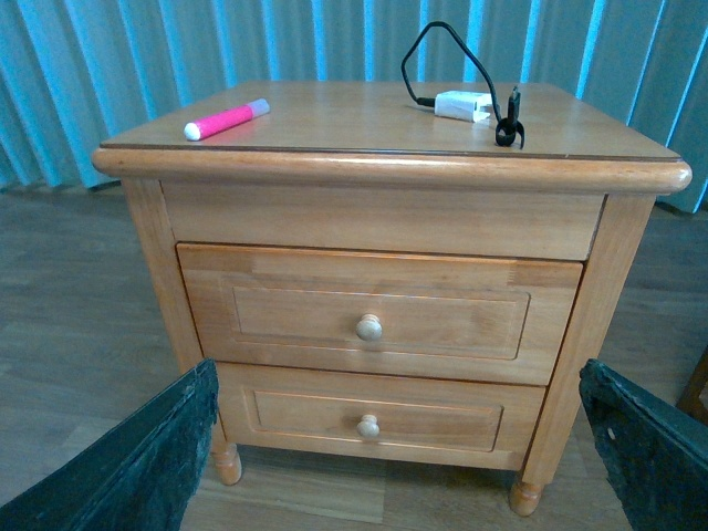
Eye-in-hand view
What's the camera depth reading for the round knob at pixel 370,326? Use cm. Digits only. 41.3
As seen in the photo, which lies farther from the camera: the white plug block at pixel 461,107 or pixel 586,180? white plug block at pixel 461,107
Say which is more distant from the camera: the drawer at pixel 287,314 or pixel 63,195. pixel 63,195
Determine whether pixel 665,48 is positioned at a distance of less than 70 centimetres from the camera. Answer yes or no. no
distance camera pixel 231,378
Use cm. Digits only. 50.2
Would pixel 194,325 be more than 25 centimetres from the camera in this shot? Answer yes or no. yes
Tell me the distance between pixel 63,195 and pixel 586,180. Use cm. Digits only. 193.8
